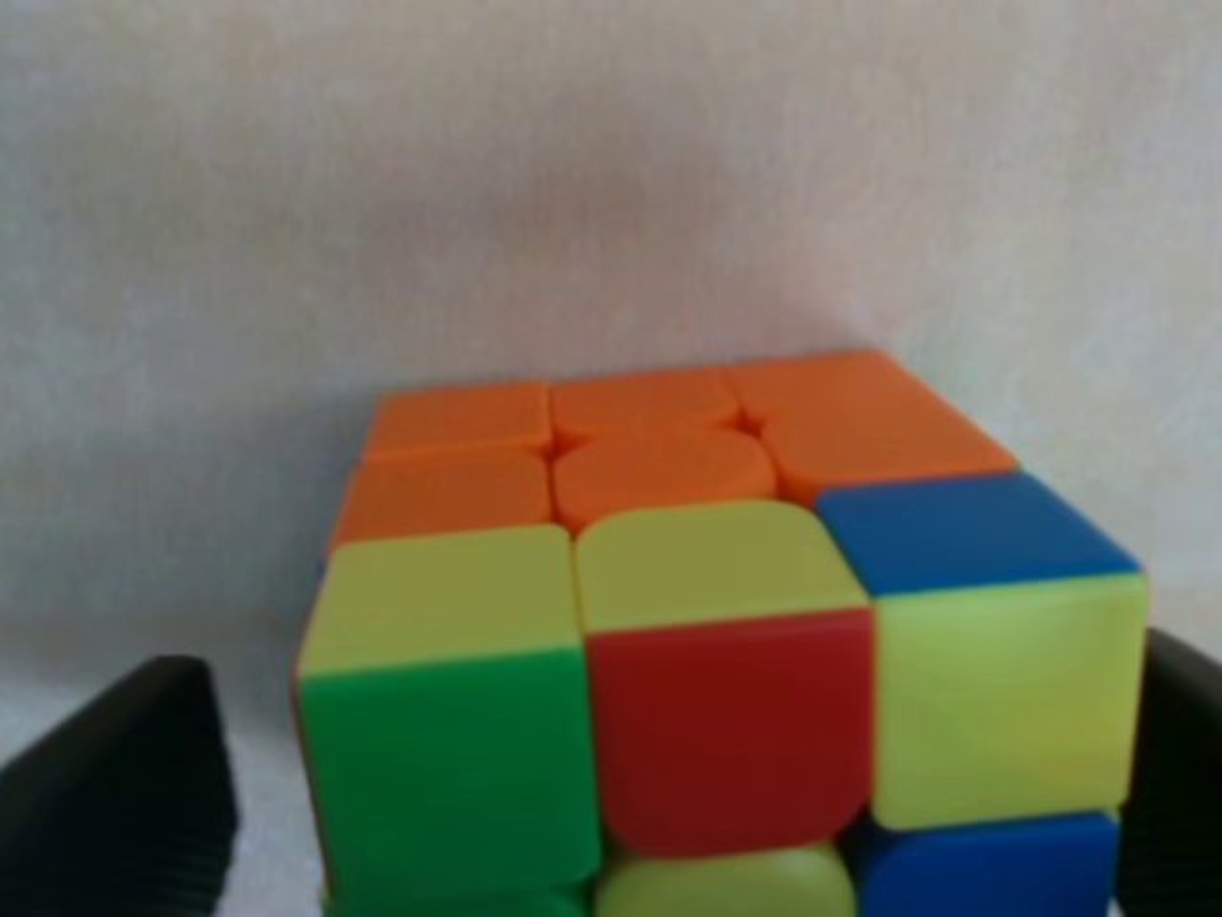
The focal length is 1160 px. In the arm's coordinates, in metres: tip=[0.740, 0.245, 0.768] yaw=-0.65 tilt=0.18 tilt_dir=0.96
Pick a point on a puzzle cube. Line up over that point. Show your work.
Puzzle cube: at (707, 669)
Going straight down, the gripper lands at: (652, 731)
Gap right in the picture ≈ 0.003 m
Gap up in the picture ≈ 0.022 m
Picture right, in the arm's axes = (cos(yaw), sin(yaw)) = (cos(-0.65), sin(-0.65)) = (0.796, -0.605)
Picture up, in the arm's axes = (-sin(yaw), cos(yaw)) = (0.605, 0.796)
Move = gap right × picture right + gap up × picture up = 0.003 × (0.796, -0.605) + 0.022 × (0.605, 0.796) = (0.016, 0.016) m
New position = tip + move = (0.740, 0.245) + (0.016, 0.016) = (0.756, 0.261) m
Length of the move = √(0.016² + 0.016²) = 0.023 m
Lined up before the move (within 0.02 m)? 0.023 ≥ 0.02, so no
